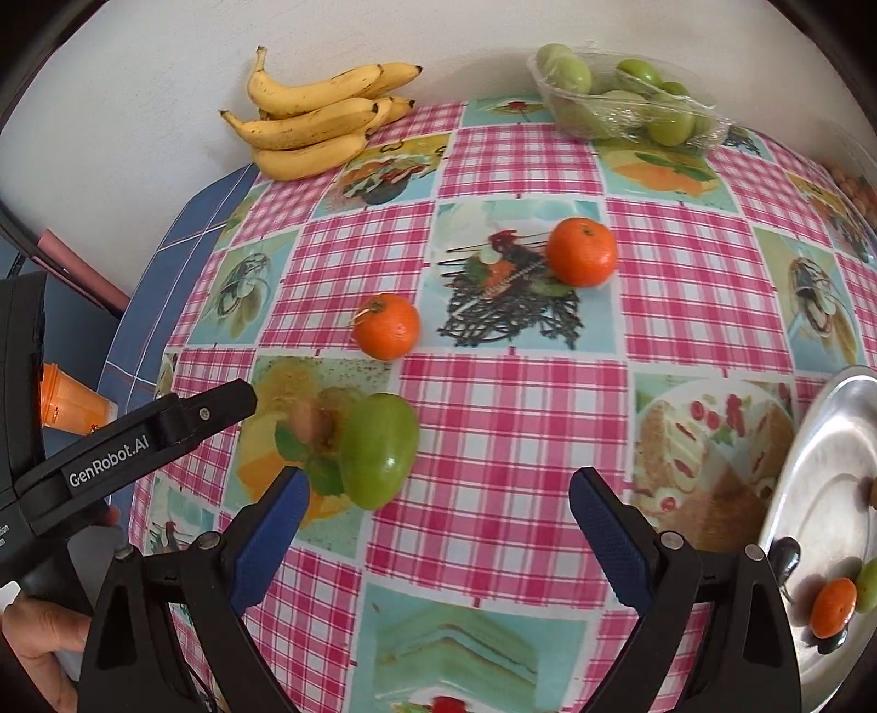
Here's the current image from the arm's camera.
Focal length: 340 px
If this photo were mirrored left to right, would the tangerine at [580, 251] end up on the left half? yes
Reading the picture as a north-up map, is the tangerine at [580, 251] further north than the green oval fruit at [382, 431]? yes
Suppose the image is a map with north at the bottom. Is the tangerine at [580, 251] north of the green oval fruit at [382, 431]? no
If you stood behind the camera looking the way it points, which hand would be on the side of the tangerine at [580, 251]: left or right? right
